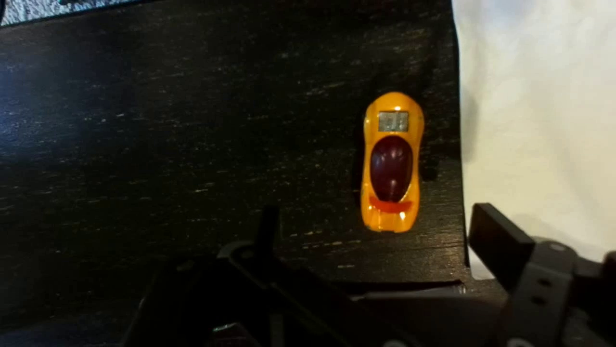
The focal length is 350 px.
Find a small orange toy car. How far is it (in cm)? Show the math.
Position in the image: (392, 217)
Edges: (388, 231), (395, 92)
Size in the image = √((395 - 388)² + (231 - 92)²) = 139 px
Real size ≈ 7.1 cm
Depth = focal length × real size / size in the image = 350 × 7.1 / 139 = 17.9 cm
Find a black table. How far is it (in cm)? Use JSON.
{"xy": [192, 144], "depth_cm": 20.9}
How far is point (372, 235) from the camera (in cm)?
20.9
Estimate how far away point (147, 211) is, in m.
0.222
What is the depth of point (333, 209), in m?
0.208
